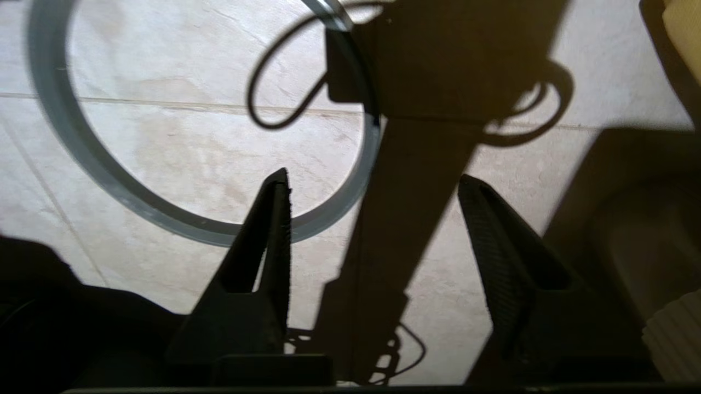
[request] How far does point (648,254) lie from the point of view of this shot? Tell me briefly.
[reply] Approximately 10.2 in.
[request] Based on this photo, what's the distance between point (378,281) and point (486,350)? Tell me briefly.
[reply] About 7.9 in apart.
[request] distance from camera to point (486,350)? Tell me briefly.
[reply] Approximately 18.5 in.
